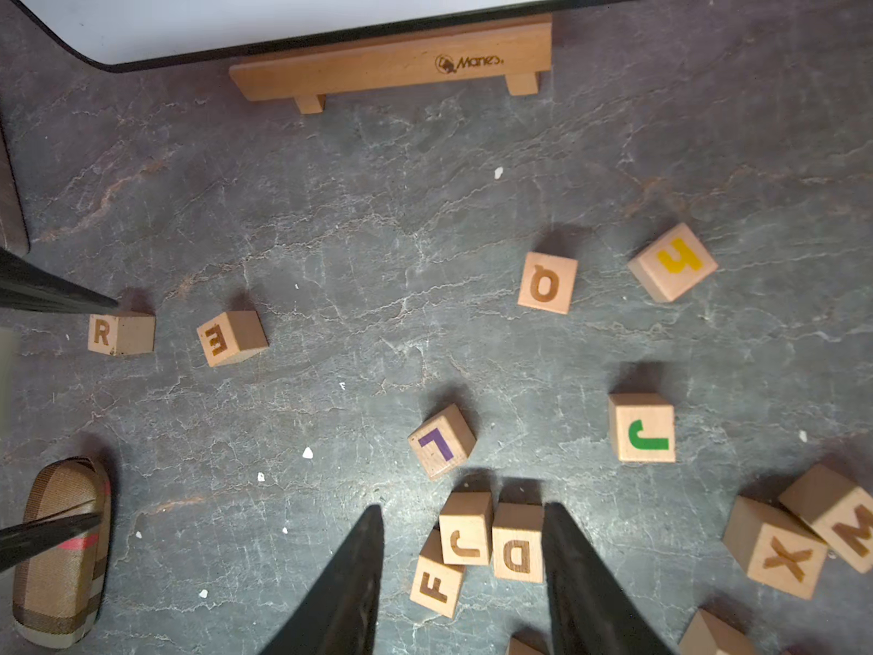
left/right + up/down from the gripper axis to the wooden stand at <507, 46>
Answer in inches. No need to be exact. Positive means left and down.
[-1, -5]
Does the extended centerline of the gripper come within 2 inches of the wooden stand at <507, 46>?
nope
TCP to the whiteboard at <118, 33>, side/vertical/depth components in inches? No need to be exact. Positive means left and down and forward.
[8, -5, 8]
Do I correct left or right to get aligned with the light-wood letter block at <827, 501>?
right
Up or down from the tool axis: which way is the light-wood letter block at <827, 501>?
down
